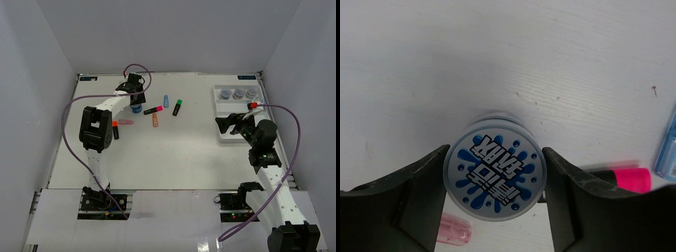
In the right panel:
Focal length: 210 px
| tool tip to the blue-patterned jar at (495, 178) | 2.9 centimeters |
